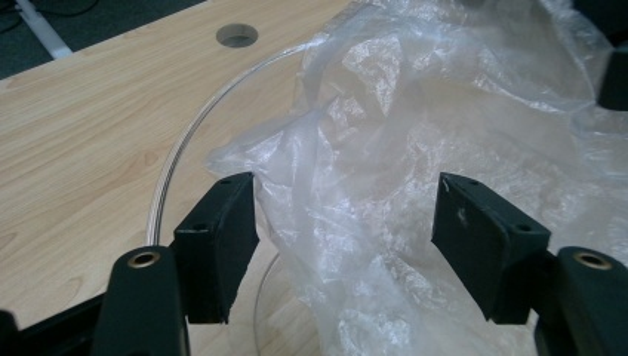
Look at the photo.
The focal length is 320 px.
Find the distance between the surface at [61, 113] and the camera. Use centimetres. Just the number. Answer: 29.9
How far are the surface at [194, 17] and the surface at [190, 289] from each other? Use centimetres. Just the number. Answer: 41.9
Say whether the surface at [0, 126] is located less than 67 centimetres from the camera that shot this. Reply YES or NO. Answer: YES.
